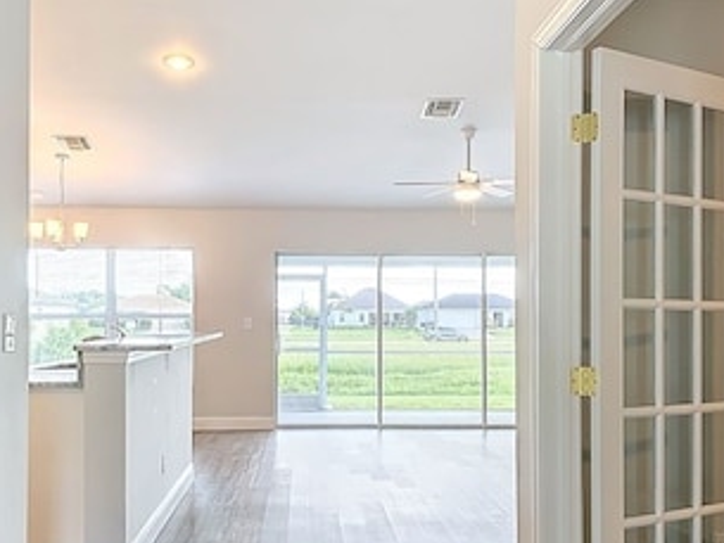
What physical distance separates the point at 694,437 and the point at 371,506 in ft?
9.30

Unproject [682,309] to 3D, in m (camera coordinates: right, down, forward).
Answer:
(1.07, 0.13, 2.70)

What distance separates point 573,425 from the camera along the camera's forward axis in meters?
2.47

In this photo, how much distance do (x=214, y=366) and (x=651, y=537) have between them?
656 cm

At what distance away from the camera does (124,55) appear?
498 centimetres

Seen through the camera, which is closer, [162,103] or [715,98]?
[715,98]

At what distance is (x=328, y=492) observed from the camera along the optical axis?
557cm

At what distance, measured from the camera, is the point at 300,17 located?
15.2 feet

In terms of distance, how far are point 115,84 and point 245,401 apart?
426cm

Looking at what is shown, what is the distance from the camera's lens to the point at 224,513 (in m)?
4.93

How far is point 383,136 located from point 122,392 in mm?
3548

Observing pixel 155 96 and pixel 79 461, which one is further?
pixel 155 96

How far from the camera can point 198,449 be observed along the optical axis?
288 inches

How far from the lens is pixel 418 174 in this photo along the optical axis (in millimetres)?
7573

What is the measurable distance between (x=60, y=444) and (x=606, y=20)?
115 inches

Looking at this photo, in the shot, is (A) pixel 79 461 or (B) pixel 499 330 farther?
(B) pixel 499 330

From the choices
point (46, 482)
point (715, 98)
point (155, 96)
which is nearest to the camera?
point (715, 98)

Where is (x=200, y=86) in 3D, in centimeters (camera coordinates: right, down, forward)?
(-113, -129, 551)

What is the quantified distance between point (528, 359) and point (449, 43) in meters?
2.81

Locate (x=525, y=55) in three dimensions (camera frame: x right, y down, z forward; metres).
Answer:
(0.54, -0.72, 2.69)

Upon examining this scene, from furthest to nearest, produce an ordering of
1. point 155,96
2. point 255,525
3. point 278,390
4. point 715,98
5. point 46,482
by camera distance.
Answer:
point 278,390 > point 155,96 > point 255,525 > point 46,482 > point 715,98

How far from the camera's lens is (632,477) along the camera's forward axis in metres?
2.58

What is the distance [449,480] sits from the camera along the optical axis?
603 centimetres
